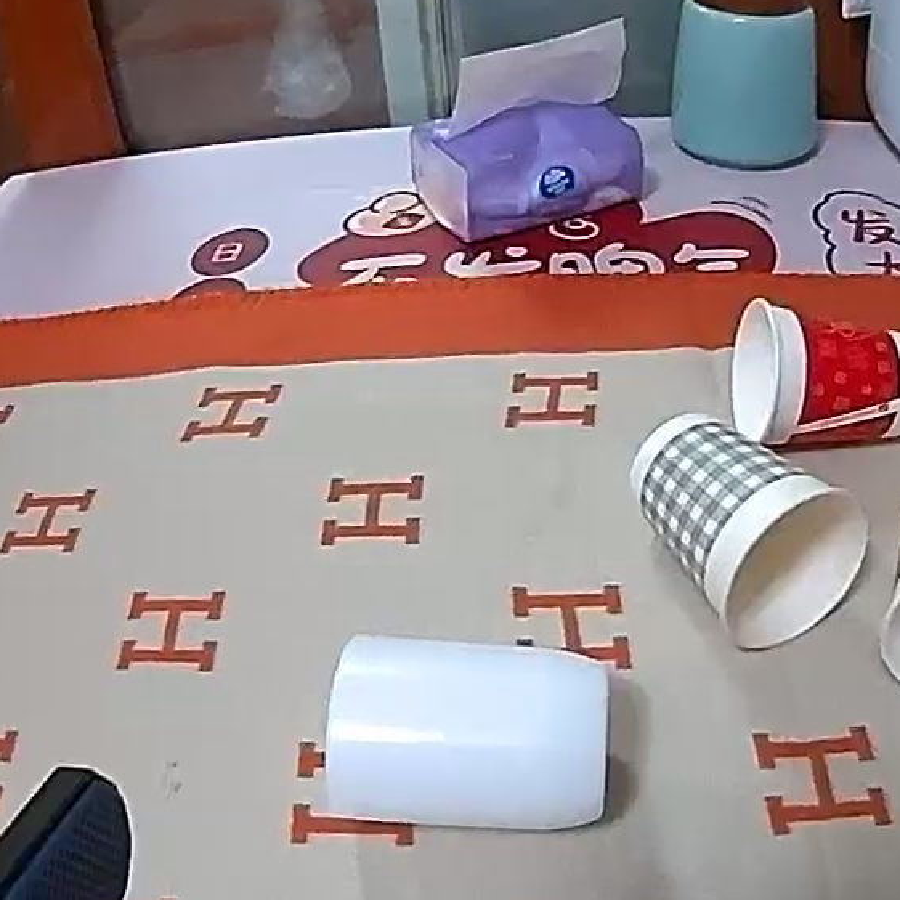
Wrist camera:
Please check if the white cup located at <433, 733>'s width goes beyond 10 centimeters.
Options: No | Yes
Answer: No
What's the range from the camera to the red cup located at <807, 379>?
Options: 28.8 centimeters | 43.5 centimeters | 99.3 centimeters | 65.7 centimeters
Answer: 43.5 centimeters
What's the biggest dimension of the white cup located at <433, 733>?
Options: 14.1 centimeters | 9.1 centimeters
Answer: 9.1 centimeters
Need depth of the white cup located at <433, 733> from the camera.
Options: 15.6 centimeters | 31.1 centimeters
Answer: 31.1 centimeters
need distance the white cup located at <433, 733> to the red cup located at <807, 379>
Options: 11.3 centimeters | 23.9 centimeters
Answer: 23.9 centimeters
